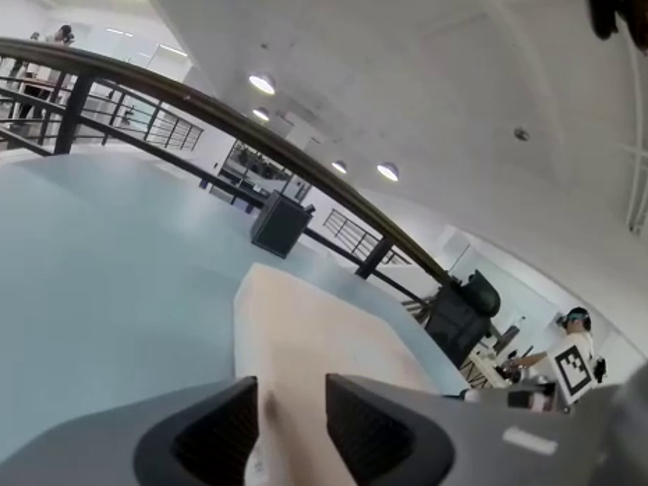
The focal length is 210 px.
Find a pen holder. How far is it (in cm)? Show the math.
Location: (283, 220)
Edges: (259, 214), (300, 235)
Size in the image = √((300 − 259)² + (235 − 214)²) = 46 px
True size ≈ 9.6 cm
Distance from the camera = focal length × true size ÷ size in the image = 210 × 9.6 ÷ 46 = 43.8 cm
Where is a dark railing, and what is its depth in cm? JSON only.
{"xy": [195, 102], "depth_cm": 49.8}
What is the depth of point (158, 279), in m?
0.201
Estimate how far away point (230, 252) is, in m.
0.351
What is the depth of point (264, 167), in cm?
615.9
